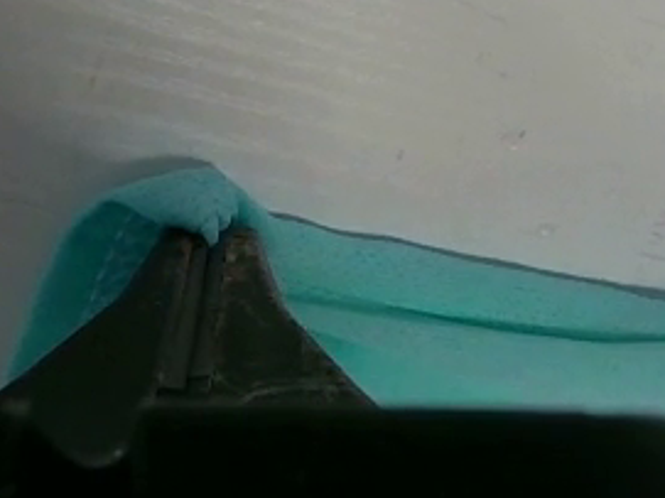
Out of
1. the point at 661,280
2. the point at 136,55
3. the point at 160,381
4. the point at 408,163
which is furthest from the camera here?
the point at 661,280

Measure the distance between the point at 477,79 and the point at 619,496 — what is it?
12.3 cm

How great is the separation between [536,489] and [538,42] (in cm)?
12.7

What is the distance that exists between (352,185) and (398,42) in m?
0.024

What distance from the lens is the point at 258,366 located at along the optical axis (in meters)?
0.090

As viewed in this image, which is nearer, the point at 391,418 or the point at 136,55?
the point at 391,418

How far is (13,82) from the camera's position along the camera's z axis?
0.426 ft

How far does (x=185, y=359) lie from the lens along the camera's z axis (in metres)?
0.092

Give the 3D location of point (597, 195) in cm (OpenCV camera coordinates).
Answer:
(4.5, -1.0, 17.0)

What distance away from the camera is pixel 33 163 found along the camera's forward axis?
5.38 inches

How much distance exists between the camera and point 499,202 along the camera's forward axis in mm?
164

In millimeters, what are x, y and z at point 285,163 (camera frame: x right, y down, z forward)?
(-7, -13, 149)

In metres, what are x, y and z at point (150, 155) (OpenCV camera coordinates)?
(-0.027, -0.014, 0.141)

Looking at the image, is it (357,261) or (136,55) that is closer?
(136,55)

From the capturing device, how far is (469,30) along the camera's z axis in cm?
14.8

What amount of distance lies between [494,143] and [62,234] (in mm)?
70

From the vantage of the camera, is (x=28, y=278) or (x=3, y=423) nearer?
(x=3, y=423)

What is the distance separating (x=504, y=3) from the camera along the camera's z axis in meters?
0.147

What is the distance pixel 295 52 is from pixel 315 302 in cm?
4.3

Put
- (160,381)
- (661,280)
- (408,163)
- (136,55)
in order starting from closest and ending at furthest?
(160,381), (136,55), (408,163), (661,280)

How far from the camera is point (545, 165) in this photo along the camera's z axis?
0.537ft

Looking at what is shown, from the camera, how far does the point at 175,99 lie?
13.8 cm
